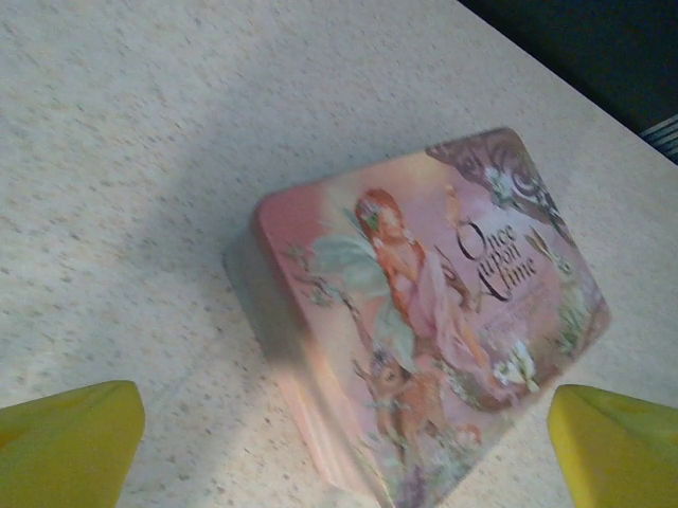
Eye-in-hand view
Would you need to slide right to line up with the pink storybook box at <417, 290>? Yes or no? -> yes
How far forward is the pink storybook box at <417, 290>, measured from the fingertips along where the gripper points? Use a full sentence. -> Measured along the approach axis, the fingertips are short of the pink storybook box at <417, 290> by 13.5 cm.
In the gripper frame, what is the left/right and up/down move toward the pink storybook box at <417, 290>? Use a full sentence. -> The sideways and vertical offset from the gripper's axis to the pink storybook box at <417, 290> is 4.2 cm to the right and 5.4 cm down.
